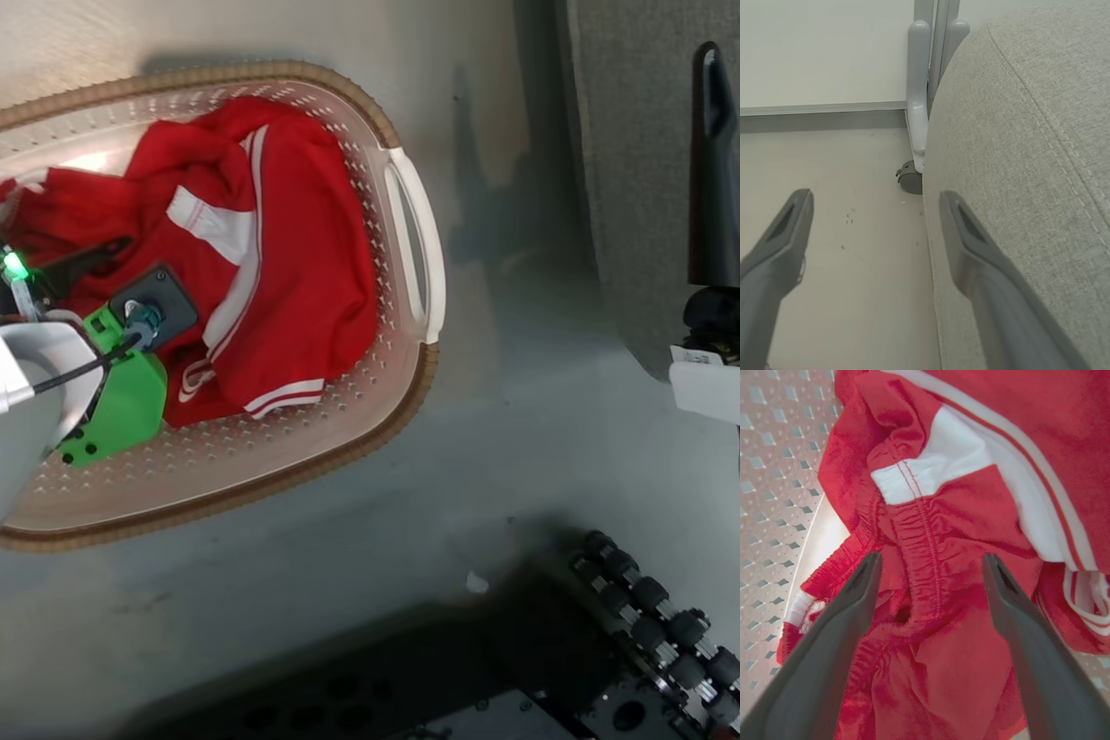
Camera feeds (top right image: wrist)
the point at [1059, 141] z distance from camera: 7 inches
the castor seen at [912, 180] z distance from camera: 22 inches
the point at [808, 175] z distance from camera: 23 inches
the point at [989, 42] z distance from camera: 11 inches
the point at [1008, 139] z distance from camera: 8 inches
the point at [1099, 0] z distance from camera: 11 inches
